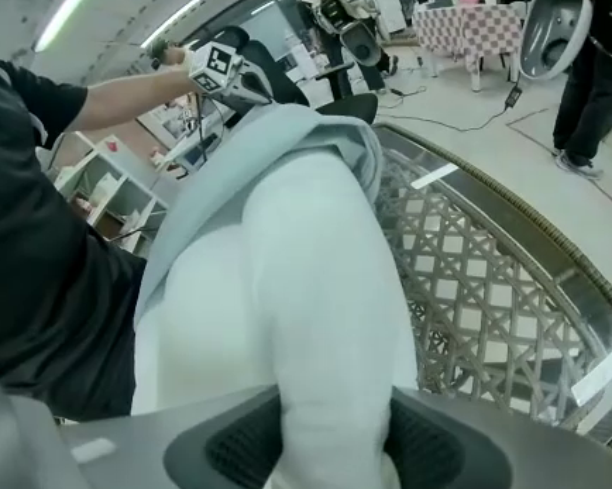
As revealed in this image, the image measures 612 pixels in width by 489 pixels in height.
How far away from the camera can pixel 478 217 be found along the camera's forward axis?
8.68 inches

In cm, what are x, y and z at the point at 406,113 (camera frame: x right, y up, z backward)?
(88.2, 125.1, -173.5)

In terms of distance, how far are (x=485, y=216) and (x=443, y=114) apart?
1.874 meters

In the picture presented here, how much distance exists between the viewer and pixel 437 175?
0.292m

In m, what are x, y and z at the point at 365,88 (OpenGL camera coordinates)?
(0.733, 2.141, -2.555)

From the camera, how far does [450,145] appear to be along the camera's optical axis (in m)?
1.232

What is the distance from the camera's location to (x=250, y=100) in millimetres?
482

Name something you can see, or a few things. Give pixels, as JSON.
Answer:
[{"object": "pillow", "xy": [316, 386]}]

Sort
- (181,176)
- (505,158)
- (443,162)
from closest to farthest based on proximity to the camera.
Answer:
(443,162)
(505,158)
(181,176)

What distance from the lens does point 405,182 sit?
32.4cm

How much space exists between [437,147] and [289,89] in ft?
3.954

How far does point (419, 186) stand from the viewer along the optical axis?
303mm

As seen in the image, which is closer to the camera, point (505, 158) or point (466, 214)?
point (466, 214)

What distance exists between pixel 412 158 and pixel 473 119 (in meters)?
1.652

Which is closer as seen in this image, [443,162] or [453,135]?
[443,162]

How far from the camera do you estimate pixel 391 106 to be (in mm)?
1953

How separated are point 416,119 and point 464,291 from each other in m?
1.983

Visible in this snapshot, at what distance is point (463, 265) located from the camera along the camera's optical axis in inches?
7.97
